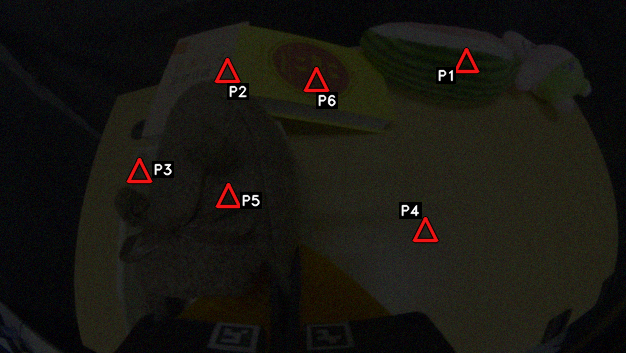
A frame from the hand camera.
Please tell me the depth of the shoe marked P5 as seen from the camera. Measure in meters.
The depth is 0.113m.

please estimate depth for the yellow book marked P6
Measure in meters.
0.389m.

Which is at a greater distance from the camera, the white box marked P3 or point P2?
Point P2 is further away.

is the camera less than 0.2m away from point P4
No

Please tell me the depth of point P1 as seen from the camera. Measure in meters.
It's about 0.337m away.

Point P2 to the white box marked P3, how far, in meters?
0.242m or so.

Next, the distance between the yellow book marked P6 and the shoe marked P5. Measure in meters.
That's roughly 0.330m.

